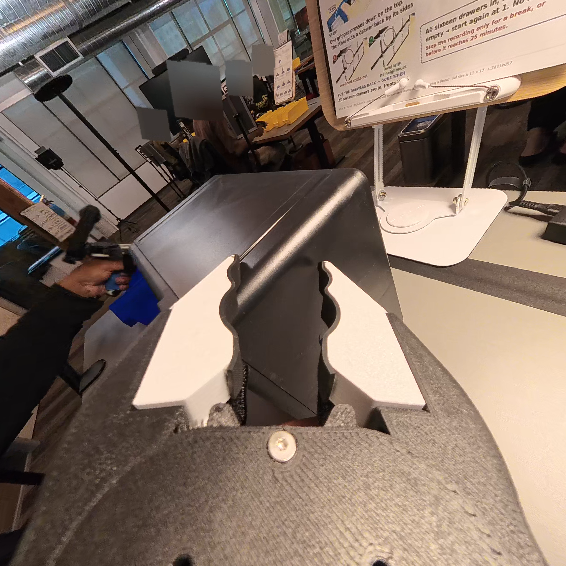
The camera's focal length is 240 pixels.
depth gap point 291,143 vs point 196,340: 13.0 feet.
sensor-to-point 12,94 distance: 15.1 feet.
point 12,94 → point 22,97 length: 0.4 feet.
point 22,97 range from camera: 15.4 feet.
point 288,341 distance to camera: 0.5 feet.
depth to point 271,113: 7.9 feet.
